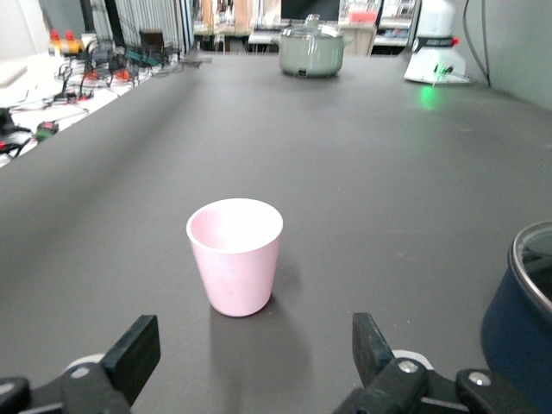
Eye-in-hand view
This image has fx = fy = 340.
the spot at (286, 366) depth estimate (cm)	25.0
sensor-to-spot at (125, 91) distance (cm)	102.8
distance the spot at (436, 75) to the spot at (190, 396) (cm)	123.4
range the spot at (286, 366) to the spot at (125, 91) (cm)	103.5
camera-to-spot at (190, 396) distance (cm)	23.0
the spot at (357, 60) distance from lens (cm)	162.8
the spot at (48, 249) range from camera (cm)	36.4
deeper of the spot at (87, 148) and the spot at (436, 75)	spot at (436, 75)
